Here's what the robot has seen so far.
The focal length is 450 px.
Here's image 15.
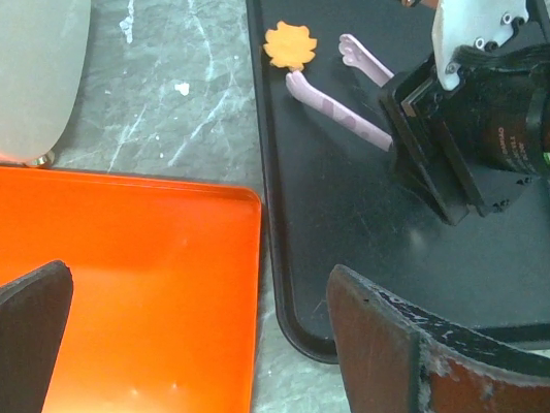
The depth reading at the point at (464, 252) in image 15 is 36 centimetres.
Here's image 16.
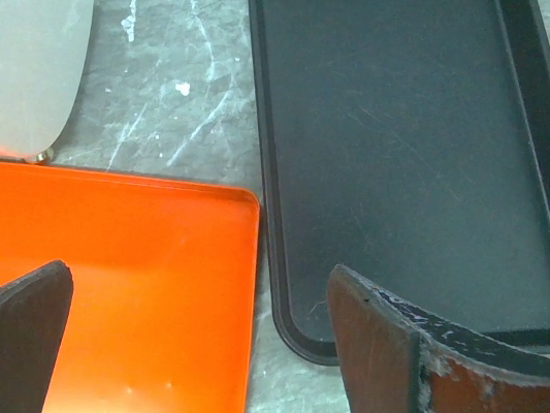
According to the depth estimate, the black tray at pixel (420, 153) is 38 centimetres from the camera.
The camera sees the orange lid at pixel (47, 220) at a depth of 32 centimetres.
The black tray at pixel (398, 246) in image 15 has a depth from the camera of 35 centimetres.
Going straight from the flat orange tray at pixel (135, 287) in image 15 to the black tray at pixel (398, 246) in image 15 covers 20 centimetres.
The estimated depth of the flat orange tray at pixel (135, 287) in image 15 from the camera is 32 centimetres.
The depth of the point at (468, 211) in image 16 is 37 centimetres.
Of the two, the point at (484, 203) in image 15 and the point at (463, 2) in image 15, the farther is the point at (484, 203) in image 15.
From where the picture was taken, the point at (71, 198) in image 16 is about 33 centimetres away.
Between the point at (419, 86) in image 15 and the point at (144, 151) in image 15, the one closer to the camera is the point at (419, 86) in image 15.
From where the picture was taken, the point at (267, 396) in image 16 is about 31 centimetres away.
